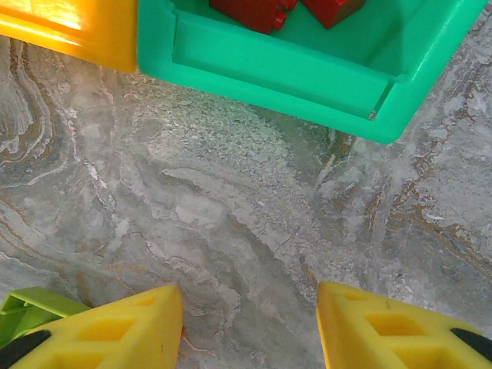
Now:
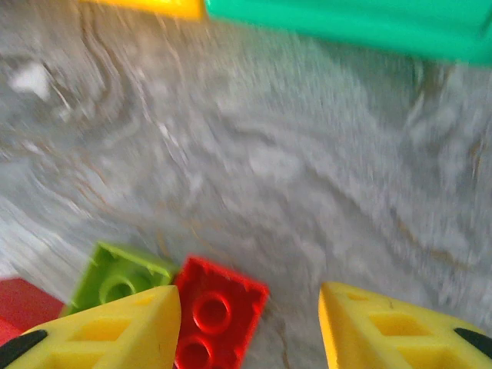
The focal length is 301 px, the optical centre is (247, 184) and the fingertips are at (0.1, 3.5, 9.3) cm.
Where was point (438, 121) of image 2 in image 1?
[345, 178]
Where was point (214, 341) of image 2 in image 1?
out of view
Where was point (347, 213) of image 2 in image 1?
[262, 259]
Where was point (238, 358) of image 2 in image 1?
out of view
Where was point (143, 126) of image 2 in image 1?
[70, 164]
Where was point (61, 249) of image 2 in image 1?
out of view
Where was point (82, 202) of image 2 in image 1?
out of view
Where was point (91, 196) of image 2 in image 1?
[8, 235]
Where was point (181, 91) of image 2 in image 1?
[113, 134]
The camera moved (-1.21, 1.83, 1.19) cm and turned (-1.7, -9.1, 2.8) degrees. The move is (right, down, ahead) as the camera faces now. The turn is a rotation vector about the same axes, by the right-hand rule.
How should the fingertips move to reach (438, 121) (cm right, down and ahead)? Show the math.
In image 1: (345, 178)
Lens distortion: small
Corrected for the turn = (345, 178) rotated by (1.7, 9.1, -2.8) degrees = (401, 162)
Parallax in y = 162 - 121 = 41 px
Pixels from centre = 162 - 184 = -22 px
Depth = (focal length × move down - pixels from centre × move ahead) / parallax = (301 × 1.83 - (-22) × 1.19) / 41 = (550.83 - (-26.18)) / 41 = 577.01 / 41 = 14.1 cm
Right of the camera ≈ 9.1 cm
Down from the camera ≈ -3.0 cm
Offset = (right, down, depth) - fingertips = (9.1, -3.0, 14.1) - (0.1, 3.5, 9.3) = (9.0, -6.5, 4.8) cm
If I closed now, would that point be between the fingertips? no
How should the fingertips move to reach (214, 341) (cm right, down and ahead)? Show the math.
In image 1: out of view, so can't triangulate
Depth ≈ 10.7 cm
Right of the camera = (x - centre x) × depth / focal length = (214 - 247) × 10.7 / 301 = -1.2 cm
Down from the camera = (y - centre y) × depth / focal length = (341 - 184) × 10.7 / 301 = 5.6 cm
Offset = (right, down, depth) - fingertips = (-1.2, 5.6, 10.7) - (0.1, 3.5, 9.3) = (-1.3, 2.1, 1.4) cm
If I closed now, would that point be between the fingertips? no
